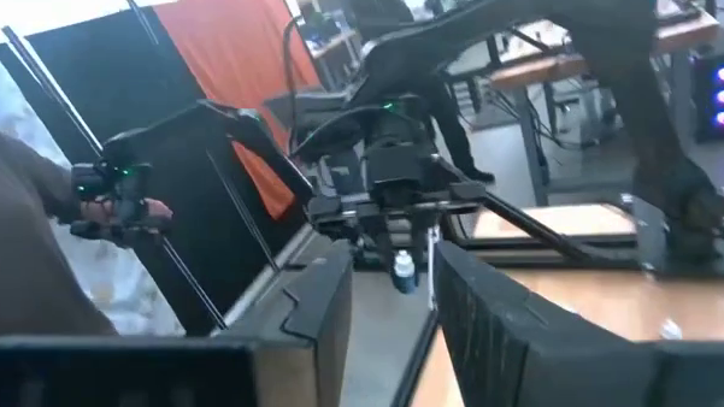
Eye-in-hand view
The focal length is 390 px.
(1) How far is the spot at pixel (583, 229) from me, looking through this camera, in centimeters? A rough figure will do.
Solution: 71
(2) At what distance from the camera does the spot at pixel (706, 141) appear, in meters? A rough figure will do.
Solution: 2.05
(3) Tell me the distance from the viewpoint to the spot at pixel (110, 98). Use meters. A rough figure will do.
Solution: 1.74
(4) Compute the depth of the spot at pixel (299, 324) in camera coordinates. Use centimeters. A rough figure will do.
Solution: 6
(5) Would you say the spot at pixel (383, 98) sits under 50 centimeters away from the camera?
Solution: Yes
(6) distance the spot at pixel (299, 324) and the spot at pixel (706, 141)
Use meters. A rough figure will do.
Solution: 2.73
